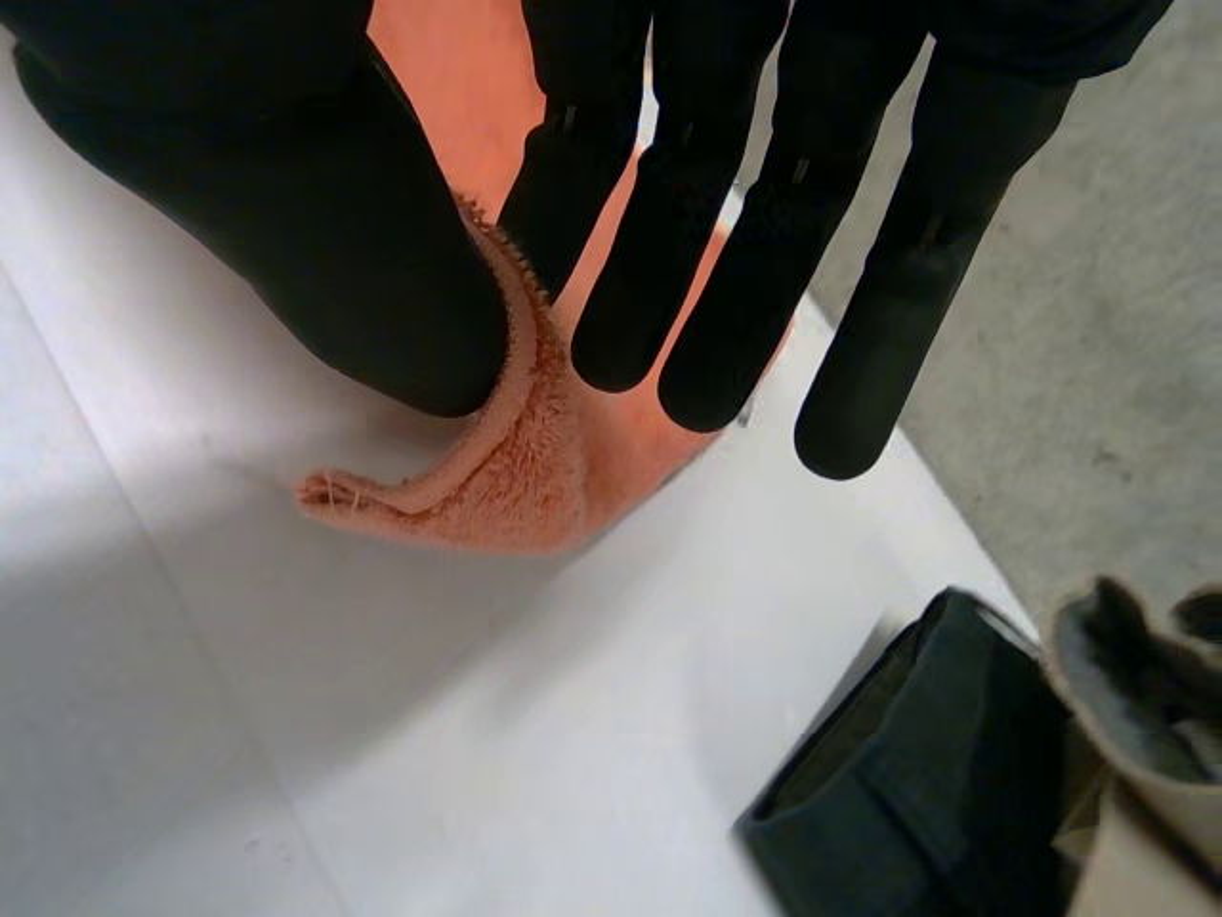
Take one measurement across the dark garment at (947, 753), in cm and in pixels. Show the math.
Physical size ≈ 9.7 cm
Opposite edges: (795, 753), (1060, 753)
Size in the image = 1060 − 795 = 265 px
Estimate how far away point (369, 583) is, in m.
0.20
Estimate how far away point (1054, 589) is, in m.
0.57
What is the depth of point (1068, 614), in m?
0.28
